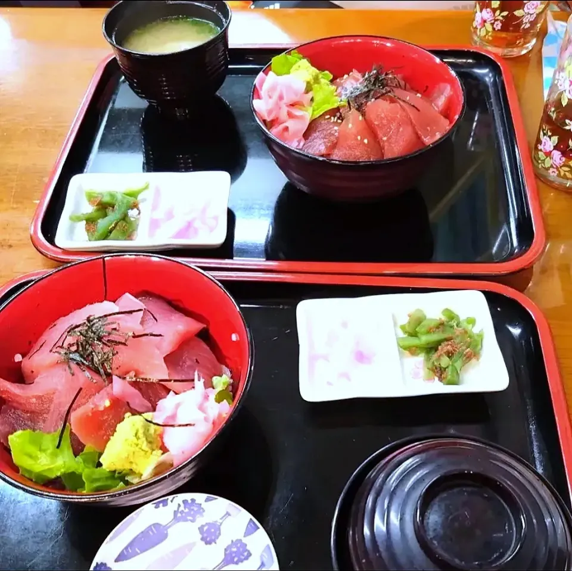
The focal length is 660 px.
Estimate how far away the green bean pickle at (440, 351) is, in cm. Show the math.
Edges: (397, 339), (483, 339)
True size: about 5.6 cm
Size in pixels = 483 - 397 = 86 px
Distance = focal length * true size / size in pixels = 660 * 5.6 / 86 = 43.0 cm
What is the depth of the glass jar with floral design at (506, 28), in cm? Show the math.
Edges: (471, 25), (541, 25)
True size: about 7.1 cm
Size in pixels = 541 - 471 = 70 px
Distance = focal length * true size / size in pixels = 660 * 7.1 / 70 = 66.9 cm
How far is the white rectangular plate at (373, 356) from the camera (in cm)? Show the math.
Edges: (298, 354), (497, 342)
True size: about 13.3 cm
Size in pixels = sqrt((497 - 298)^2 + (354 - 342)^2) = 199 px
Distance = focal length * true size / size in pixels = 660 * 13.3 / 199 = 44.1 cm
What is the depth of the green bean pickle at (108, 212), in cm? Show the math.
Edges: (70, 215), (139, 215)
True size: about 5.6 cm
Size in pixels = 139 - 70 = 69 px
Distance = focal length * true size / size in pixels = 660 * 5.6 / 69 = 53.6 cm
